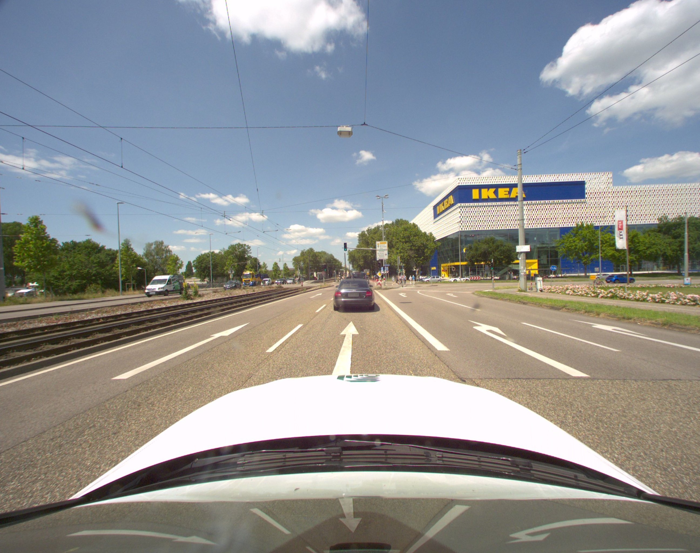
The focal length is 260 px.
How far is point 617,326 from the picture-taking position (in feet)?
24.6

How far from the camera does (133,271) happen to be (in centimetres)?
3823

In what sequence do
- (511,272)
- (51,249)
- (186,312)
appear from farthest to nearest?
1. (511,272)
2. (51,249)
3. (186,312)

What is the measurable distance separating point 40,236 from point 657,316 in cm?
4338

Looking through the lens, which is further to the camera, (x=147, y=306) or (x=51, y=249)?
(x=51, y=249)

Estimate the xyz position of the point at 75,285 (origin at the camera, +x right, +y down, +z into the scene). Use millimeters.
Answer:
(-60111, 2328, 56270)

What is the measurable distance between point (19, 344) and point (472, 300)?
18.2 m

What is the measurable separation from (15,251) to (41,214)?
23.2 feet

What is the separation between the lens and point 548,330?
699cm

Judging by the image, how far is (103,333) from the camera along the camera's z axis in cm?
871

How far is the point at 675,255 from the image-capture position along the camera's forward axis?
66.3 m

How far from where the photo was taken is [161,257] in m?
79.0

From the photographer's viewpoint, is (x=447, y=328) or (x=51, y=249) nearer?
(x=447, y=328)

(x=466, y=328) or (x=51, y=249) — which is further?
(x=51, y=249)

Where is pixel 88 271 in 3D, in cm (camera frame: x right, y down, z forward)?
(-5839, -69, 5744)

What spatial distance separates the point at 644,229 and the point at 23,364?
108303 mm

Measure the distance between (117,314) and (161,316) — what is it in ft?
11.6

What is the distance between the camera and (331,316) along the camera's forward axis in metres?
10.1

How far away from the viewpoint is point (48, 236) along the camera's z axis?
85.5 ft

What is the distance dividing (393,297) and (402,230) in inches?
2484

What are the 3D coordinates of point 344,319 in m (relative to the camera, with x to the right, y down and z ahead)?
(-0.38, 1.55, 9.22)

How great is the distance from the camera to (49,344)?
23.2ft

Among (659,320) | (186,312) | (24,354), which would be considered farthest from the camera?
(186,312)
